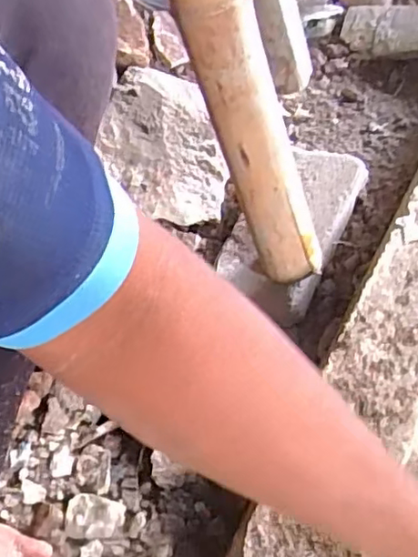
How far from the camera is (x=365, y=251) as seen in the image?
61.3cm

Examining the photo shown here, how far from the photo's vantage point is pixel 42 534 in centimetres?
51.2

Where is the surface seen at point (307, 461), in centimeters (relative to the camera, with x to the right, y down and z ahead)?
(4.7, 8.8, 29.4)

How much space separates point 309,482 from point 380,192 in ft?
1.327

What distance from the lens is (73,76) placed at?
0.904 feet

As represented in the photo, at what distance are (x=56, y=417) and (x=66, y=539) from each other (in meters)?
0.106

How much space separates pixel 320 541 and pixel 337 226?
304 mm

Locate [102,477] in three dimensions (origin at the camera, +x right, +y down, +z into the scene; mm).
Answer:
(-94, 175, 531)

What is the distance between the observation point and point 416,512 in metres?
0.305

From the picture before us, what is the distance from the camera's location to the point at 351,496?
30.2 centimetres

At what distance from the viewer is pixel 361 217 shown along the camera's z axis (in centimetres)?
63.1

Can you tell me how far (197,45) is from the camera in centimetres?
42.7

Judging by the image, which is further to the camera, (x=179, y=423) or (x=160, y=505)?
(x=160, y=505)

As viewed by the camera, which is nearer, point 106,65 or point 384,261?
point 106,65

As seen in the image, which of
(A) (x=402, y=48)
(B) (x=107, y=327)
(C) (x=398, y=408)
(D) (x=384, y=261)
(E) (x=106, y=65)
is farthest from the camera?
(A) (x=402, y=48)

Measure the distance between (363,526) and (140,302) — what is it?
0.544ft

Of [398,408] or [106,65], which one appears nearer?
[106,65]

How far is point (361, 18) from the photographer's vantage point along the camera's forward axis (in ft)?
2.500

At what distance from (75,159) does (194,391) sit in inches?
4.43

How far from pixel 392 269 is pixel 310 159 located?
0.175 meters

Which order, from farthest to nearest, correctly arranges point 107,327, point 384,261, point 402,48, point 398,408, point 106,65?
1. point 402,48
2. point 384,261
3. point 398,408
4. point 106,65
5. point 107,327

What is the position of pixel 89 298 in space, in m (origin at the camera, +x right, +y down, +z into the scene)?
(-0.048, 0.008, 0.243)

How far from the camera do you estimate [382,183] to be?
63.8 cm
